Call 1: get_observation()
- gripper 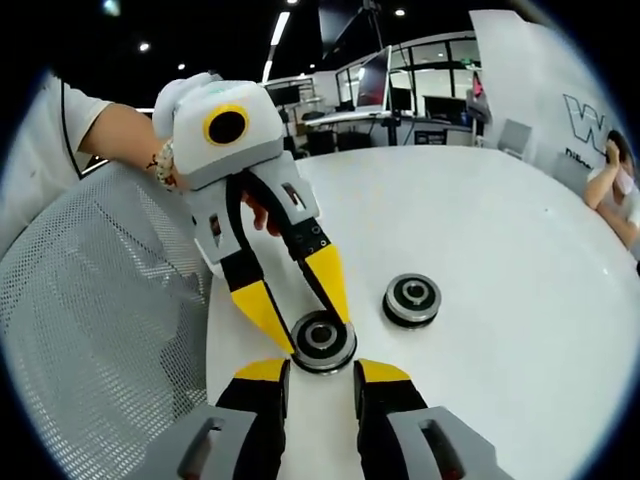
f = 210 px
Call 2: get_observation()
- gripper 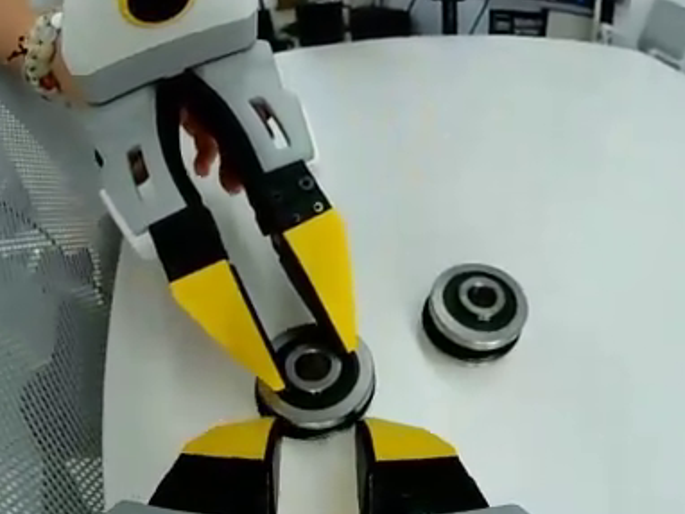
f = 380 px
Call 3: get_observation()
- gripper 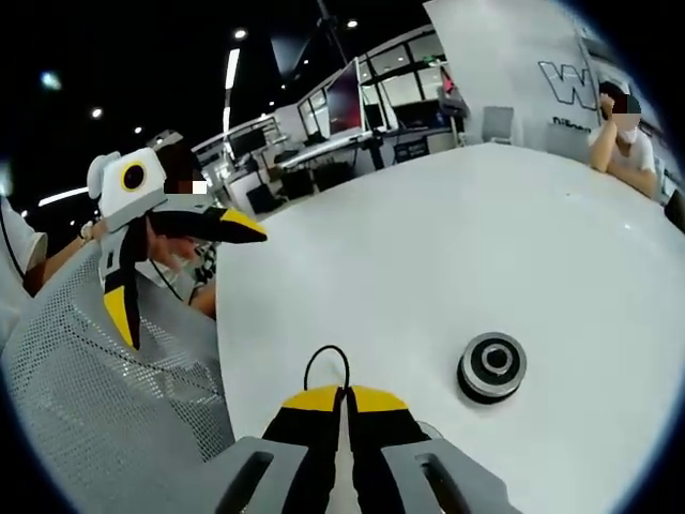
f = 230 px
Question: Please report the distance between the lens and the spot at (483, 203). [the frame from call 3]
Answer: 10.9 inches.

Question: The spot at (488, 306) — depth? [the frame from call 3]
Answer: 5.8 inches.

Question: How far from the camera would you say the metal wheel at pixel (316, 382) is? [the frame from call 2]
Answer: 4.9 inches.

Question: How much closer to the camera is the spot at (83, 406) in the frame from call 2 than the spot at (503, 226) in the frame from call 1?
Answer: 2.6 inches.

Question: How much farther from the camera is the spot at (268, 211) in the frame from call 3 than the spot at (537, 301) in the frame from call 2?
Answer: 129.6 inches.

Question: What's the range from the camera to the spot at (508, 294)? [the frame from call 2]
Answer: 5.7 inches.

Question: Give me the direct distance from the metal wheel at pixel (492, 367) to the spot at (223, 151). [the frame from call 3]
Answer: 210.6 inches.

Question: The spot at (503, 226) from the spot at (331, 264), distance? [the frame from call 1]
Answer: 10.2 inches.

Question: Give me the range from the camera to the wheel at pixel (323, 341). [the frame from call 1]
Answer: 4.8 inches.

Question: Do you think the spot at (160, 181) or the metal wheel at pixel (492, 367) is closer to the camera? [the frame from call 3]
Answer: The metal wheel at pixel (492, 367).

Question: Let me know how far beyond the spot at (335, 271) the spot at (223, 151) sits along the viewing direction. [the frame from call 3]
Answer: 142.8 inches.

